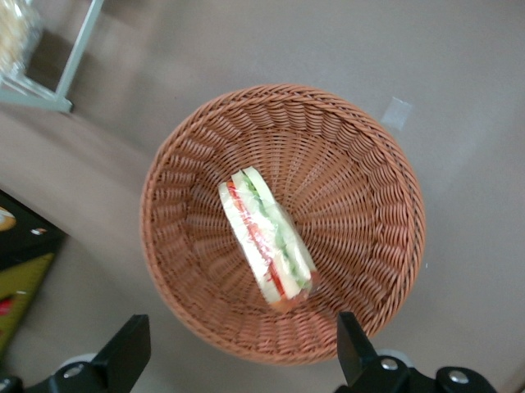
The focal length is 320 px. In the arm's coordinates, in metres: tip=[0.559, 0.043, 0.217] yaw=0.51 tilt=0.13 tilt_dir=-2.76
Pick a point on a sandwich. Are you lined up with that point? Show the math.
Sandwich: pixel (266, 245)
Going straight down, the gripper lands at: (268, 238)
Offset right in the picture ≈ -0.002 m
Offset up in the picture ≈ -0.006 m
Picture right, in the arm's axes = (cos(yaw), sin(yaw)) = (cos(0.51), sin(0.51)) = (0.873, 0.488)
Picture up, in the arm's axes = (-sin(yaw), cos(yaw)) = (-0.488, 0.873)
Move = offset right × picture right + offset up × picture up = -0.002 × (0.873, 0.488) + (-0.006) × (-0.488, 0.873) = (0.001, -0.006) m
Goal = tip + move = (0.559, 0.043) + (0.001, -0.006) = (0.560, 0.037) m
Length of the move = √(0.001² + (-0.006)²) = 0.006 m
Lined up (within 0.02 m)? 0.006 < 0.02, so yes
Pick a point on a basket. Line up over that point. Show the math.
Basket: pixel (189, 189)
Going straight down, the gripper lands at: (268, 238)
Offset right in the picture ≈ -0.102 m
Offset up in the picture ≈ 0.035 m
Picture right, in the arm's axes = (cos(yaw), sin(yaw)) = (cos(0.51), sin(0.51)) = (0.873, 0.488)
Picture up, in the arm's axes = (-sin(yaw), cos(yaw)) = (-0.488, 0.873)
Move = offset right × picture right + offset up × picture up = -0.102 × (0.873, 0.488) + 0.035 × (-0.488, 0.873) = (-0.106, -0.019) m
Goal = tip + move = (0.559, 0.043) + (-0.106, -0.019) = (0.453, 0.024) m
Length of the move = √((-0.106)² + (-0.019)²) = 0.108 m
Already lined up (within 0.02 m)? 0.108 ≥ 0.02, so no
